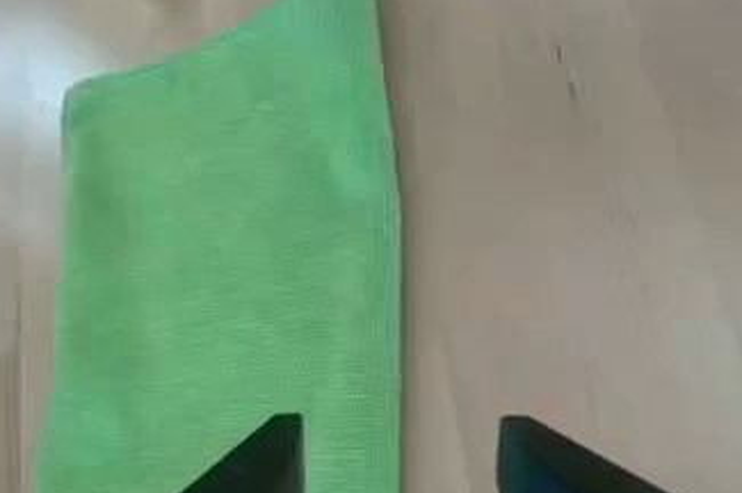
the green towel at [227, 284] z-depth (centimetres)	32.8
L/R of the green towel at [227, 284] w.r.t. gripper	left
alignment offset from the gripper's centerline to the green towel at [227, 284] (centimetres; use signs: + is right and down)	(-6.2, 4.2)
